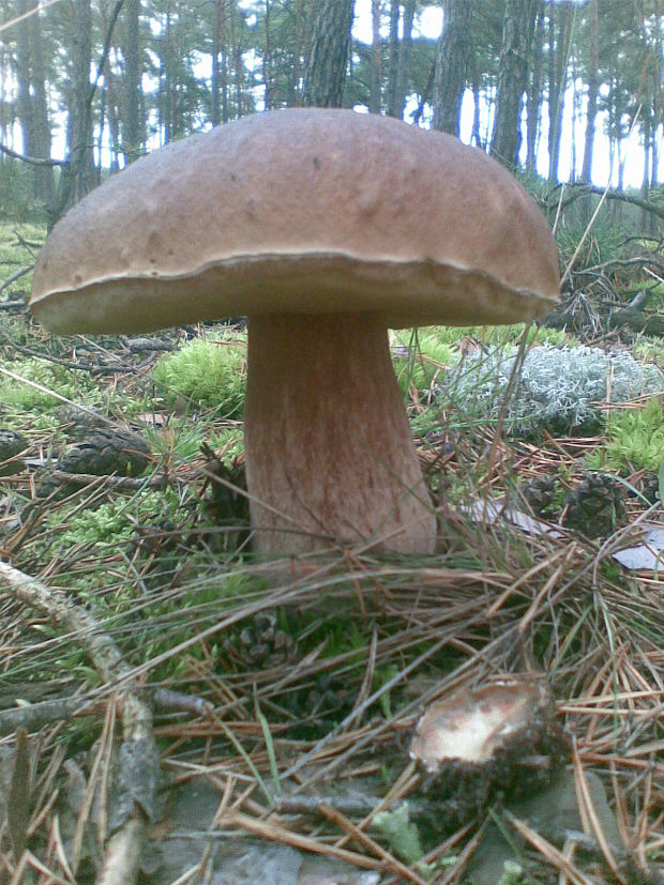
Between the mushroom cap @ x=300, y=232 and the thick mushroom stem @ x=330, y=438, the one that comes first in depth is the mushroom cap.
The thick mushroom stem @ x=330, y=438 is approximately 5.3 centimetres in width.
